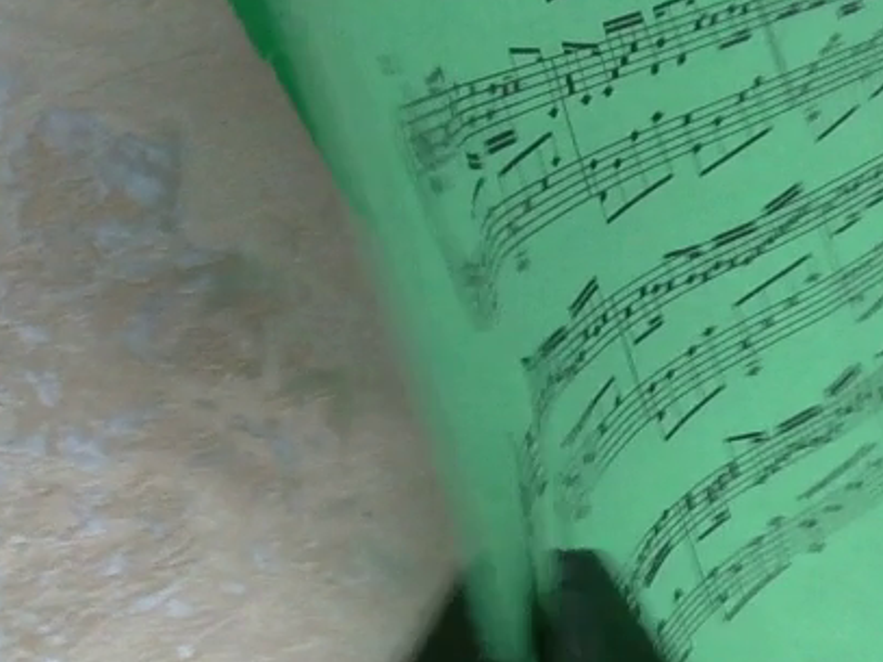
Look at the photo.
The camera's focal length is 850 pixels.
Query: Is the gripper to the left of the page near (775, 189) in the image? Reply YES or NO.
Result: YES
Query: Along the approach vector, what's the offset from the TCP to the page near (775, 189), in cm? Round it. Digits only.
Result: 10
